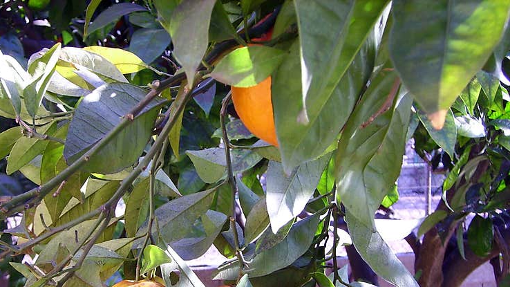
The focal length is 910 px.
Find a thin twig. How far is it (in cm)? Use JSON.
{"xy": [231, 182], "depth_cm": 75.2}
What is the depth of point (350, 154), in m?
0.557
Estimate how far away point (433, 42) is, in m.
0.434
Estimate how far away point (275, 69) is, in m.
0.505
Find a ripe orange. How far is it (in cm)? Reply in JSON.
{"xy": [256, 106], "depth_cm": 56.8}
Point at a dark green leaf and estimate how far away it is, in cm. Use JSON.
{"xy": [372, 149], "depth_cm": 55.6}
